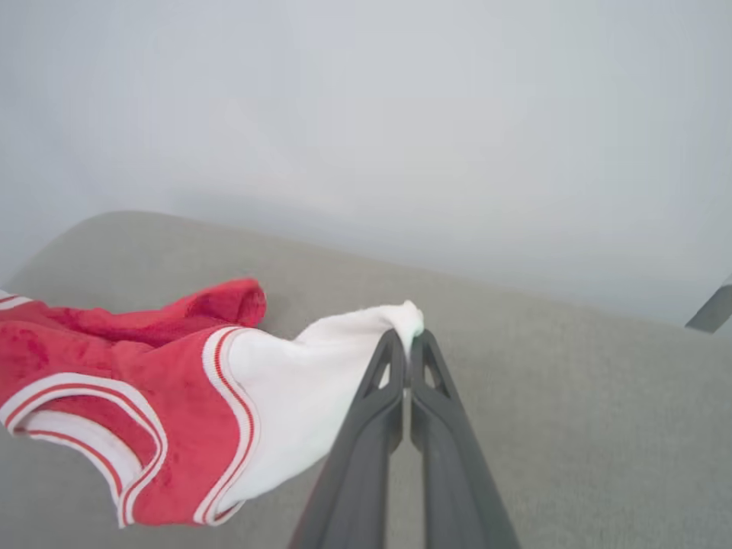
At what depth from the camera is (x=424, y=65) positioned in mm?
416

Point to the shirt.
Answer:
[68, 366]

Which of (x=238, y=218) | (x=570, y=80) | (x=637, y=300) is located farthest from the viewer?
(x=238, y=218)

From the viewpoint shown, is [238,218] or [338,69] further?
[238,218]

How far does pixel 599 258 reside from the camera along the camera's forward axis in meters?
0.514

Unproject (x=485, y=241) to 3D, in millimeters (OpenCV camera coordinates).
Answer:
(187, -51, 575)

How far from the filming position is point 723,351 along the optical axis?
1.075 ft

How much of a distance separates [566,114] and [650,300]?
33.7cm

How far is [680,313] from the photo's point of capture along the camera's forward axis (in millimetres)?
525

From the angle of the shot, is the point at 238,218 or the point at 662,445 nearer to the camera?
the point at 662,445

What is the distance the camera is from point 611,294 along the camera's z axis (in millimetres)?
553

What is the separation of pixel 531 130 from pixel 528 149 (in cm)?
2.7

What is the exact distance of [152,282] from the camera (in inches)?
18.19

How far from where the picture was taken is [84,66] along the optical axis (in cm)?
63.3

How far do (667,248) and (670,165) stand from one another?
0.132 metres

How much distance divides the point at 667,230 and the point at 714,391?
0.735ft

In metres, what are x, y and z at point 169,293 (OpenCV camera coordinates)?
(-0.222, 0.022, 0.446)

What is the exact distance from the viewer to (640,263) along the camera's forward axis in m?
0.492
